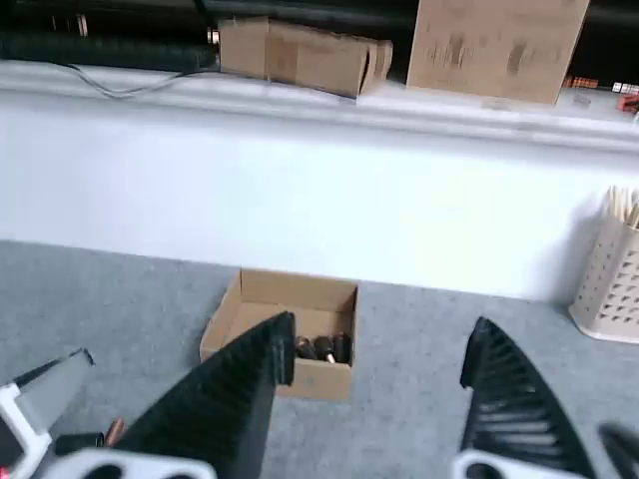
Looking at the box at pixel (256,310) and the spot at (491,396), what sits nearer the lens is the spot at (491,396).
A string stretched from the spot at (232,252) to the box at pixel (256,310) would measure 12.2 centimetres.
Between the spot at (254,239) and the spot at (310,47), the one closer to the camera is the spot at (310,47).
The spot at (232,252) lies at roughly 66.3 centimetres from the camera.
